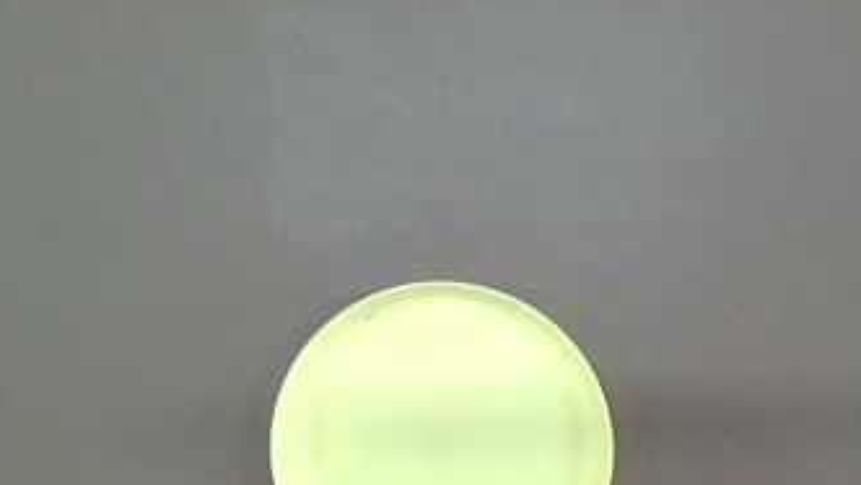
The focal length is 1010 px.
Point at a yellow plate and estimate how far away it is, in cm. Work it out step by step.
Location: (444, 431)
Edges: (271, 449), (610, 449)
Size in pixels = 610 − 271 = 339 px
True size ≈ 18.5 cm
Depth = focal length × true size ÷ size in pixels = 1010 × 18.5 ÷ 339 = 55.1 cm
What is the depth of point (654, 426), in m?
0.560
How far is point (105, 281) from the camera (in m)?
0.548
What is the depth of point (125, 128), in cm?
53.6
